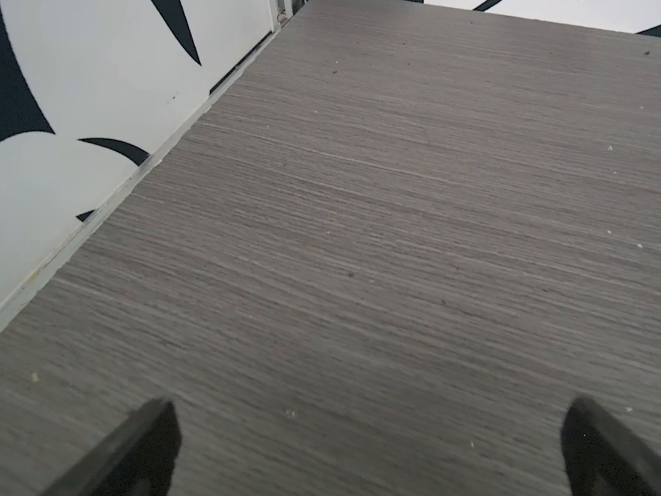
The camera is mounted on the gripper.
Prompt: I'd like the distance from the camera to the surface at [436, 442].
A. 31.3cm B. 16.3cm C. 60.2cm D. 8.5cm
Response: B

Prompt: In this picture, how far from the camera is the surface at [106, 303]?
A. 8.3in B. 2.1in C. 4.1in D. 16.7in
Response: A

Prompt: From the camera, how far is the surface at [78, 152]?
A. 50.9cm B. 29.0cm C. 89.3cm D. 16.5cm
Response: B

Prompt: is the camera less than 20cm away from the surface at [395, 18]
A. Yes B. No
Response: B

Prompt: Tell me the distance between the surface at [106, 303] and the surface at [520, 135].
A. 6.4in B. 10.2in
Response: B

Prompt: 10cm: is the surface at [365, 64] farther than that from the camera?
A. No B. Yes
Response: B

